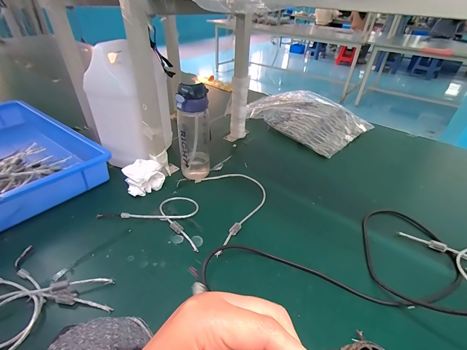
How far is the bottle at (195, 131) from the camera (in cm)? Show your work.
Endpoints: (190, 84), (196, 180)
Actual size: about 23.4 cm
Size in pixels = sqrt((196 - 190)^2 + (180 - 84)^2) = 96 px
Focal length: about 240 px
Distance from the camera = focal length * actual size / size in pixels = 240 * 23.4 / 96 = 58.5 cm
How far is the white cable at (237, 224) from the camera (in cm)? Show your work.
Endpoints: (198, 181), (225, 245)
Actual size: about 16.4 cm
Size in pixels = sqrt((225 - 198)^2 + (245 - 181)^2) = 69 px
Distance from the camera = focal length * actual size / size in pixels = 240 * 16.4 / 69 = 57.0 cm
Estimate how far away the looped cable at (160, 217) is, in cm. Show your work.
Endpoints: (119, 214), (198, 251)
Actual size: about 18.9 cm
Size in pixels = sqrt((198 - 119)^2 + (251 - 214)^2) = 87 px
Distance from the camera = focal length * actual size / size in pixels = 240 * 18.9 / 87 = 52.1 cm
